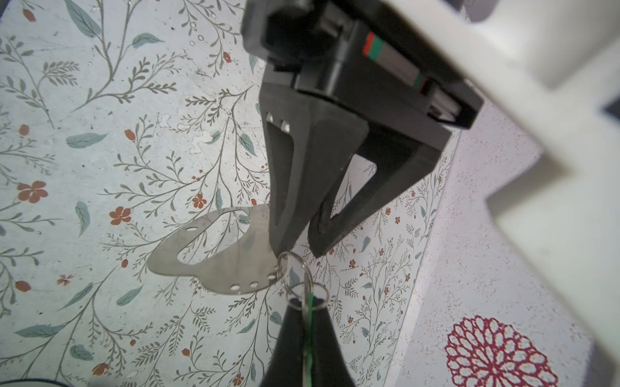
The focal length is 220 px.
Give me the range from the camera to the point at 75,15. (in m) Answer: 0.191 meters
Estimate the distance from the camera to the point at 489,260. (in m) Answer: 0.474 meters
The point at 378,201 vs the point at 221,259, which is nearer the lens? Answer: The point at 378,201
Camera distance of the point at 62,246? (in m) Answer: 0.203 meters
